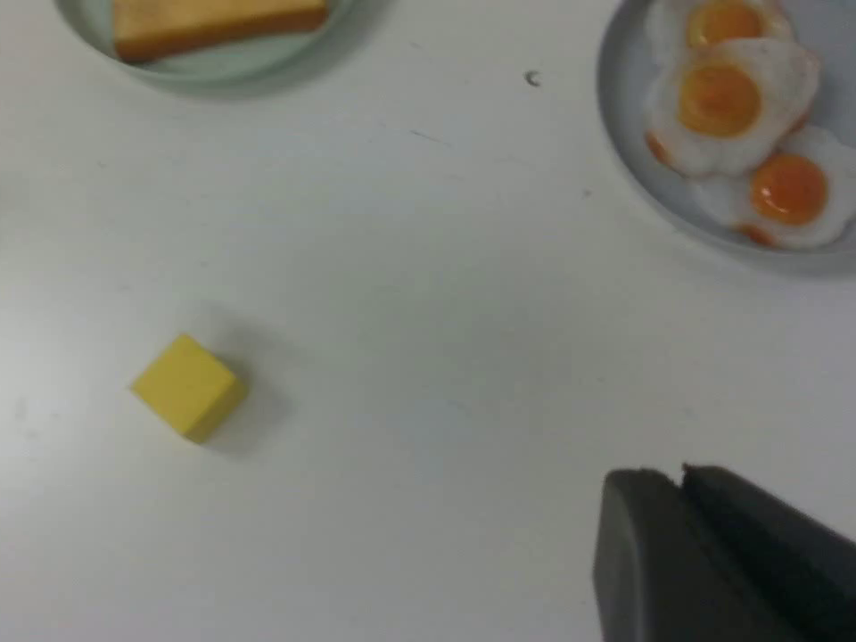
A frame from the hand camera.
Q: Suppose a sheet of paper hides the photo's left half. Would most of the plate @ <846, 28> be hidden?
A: no
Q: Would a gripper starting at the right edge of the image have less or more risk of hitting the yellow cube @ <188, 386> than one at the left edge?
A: less
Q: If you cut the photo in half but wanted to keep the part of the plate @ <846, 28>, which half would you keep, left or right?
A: right
